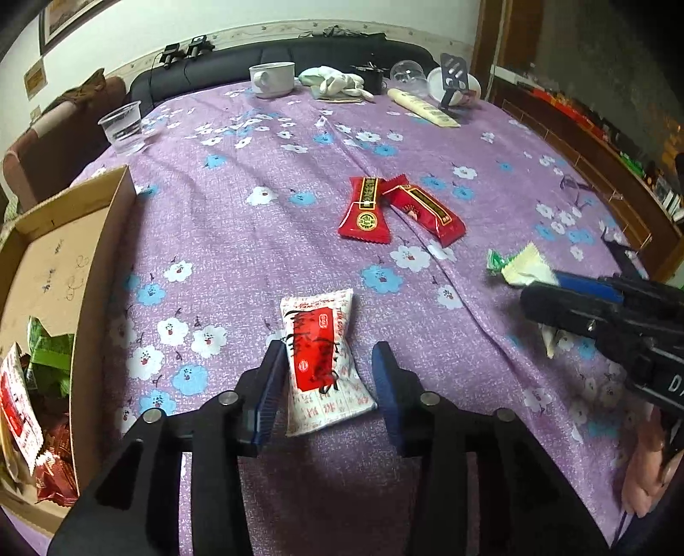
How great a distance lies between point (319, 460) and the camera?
9.6cm

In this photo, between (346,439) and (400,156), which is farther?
(400,156)

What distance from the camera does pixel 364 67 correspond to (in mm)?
389

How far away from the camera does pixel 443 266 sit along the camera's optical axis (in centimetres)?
16.1

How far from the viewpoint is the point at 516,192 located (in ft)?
0.752

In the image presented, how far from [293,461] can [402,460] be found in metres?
0.049

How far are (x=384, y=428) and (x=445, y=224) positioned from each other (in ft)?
0.452

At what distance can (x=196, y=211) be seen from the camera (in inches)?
7.49

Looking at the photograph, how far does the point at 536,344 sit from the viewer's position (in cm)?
12.7

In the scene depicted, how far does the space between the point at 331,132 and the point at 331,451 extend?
295 millimetres

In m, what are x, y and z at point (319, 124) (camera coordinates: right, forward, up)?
(-0.011, 0.285, 0.192)

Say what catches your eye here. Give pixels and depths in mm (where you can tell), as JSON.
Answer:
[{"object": "purple flowered worktop", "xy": [240, 240], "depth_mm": 173}, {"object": "black spatula", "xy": [453, 84], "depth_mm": 326}, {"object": "rumpled cloth", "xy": [336, 84], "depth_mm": 354}, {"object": "clear plastic cup", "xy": [122, 127]}, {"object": "cream packet", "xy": [528, 267], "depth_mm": 104}, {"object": "white mug", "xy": [274, 79], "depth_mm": 359}]

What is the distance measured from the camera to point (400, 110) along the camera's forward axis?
35.7 centimetres

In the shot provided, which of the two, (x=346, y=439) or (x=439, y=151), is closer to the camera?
(x=346, y=439)

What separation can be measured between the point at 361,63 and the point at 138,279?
1.512m

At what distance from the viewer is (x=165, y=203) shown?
200 millimetres

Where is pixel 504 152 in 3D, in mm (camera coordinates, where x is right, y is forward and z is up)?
(258, 290, 187)

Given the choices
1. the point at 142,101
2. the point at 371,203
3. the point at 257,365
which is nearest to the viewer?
the point at 257,365
